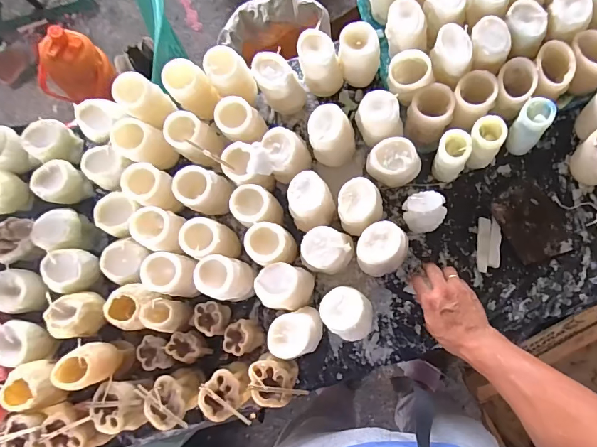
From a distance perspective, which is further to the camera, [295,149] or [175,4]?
[175,4]

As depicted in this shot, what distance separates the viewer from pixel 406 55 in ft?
2.033

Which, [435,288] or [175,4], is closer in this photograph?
[435,288]

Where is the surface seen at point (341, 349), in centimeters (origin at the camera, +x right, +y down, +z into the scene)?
(7.4, 20.6, 64.3)

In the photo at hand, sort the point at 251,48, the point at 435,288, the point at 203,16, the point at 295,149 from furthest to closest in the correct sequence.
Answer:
the point at 203,16 > the point at 251,48 > the point at 295,149 > the point at 435,288

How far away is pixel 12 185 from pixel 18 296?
197mm

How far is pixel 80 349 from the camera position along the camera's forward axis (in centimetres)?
63.0

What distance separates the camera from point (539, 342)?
81.9 centimetres

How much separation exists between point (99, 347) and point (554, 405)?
61.4 cm

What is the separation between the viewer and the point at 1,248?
70.7 cm

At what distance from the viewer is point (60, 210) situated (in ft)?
2.313

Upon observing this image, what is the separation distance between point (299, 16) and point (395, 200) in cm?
56.8

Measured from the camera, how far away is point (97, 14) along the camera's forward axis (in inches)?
68.44

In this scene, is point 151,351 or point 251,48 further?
point 251,48

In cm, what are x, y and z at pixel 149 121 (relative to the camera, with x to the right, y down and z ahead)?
(-23.8, -16.7, 70.8)

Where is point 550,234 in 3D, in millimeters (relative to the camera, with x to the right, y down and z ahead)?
(418, 17, 605)

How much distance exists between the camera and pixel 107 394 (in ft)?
2.047

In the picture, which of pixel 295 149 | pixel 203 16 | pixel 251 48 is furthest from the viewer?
pixel 203 16

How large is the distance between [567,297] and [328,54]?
0.545 m

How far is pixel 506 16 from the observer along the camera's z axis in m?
0.592

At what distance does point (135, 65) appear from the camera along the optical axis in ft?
3.657

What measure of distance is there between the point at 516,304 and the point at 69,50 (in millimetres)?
1021

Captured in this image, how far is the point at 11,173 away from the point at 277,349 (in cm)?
56.3
